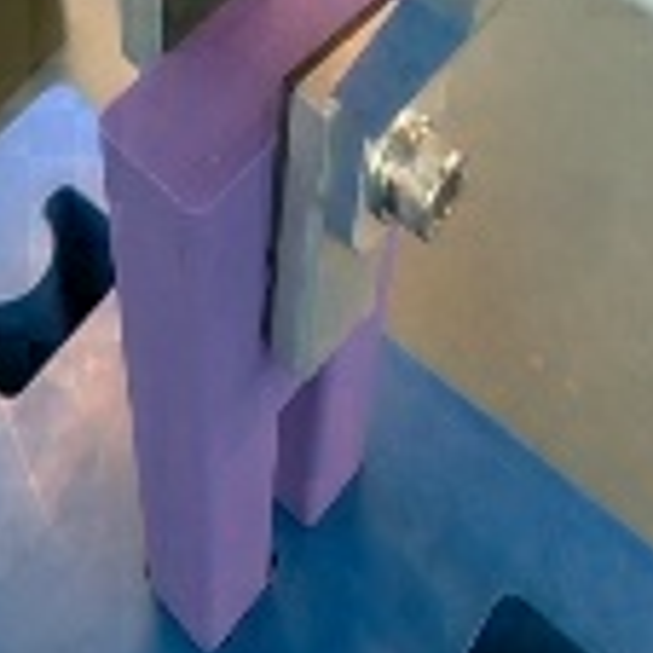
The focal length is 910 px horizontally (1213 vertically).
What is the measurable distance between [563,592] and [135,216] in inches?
4.88

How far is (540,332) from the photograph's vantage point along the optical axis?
309mm

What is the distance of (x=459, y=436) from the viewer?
225 mm

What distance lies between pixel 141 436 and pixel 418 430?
3.21 inches

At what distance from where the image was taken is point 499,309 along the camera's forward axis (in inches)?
12.29

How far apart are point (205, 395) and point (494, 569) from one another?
3.60 inches

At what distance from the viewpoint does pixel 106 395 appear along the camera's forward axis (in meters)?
0.222

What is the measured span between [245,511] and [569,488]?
0.279 ft

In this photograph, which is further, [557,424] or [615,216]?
[615,216]

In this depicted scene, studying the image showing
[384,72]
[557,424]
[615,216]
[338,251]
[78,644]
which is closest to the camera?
[384,72]

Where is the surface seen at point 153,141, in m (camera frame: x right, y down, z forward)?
(-0.025, -0.019, 0.128)

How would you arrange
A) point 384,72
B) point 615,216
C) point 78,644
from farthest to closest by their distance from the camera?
point 615,216
point 78,644
point 384,72

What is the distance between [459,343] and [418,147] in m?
0.186

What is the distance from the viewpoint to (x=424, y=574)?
0.206 meters

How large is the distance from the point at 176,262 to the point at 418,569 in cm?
10.0

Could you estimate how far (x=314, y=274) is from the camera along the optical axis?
0.138 meters

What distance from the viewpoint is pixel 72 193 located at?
25.6 cm

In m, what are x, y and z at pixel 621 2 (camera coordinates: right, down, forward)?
(0.117, -0.097, 0.395)

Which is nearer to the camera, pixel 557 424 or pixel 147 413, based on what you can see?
pixel 147 413

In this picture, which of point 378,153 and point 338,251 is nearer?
point 378,153

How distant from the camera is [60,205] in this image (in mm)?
258

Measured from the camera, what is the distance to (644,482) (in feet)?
0.933

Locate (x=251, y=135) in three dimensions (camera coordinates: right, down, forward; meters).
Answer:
(-0.011, -0.020, 0.130)
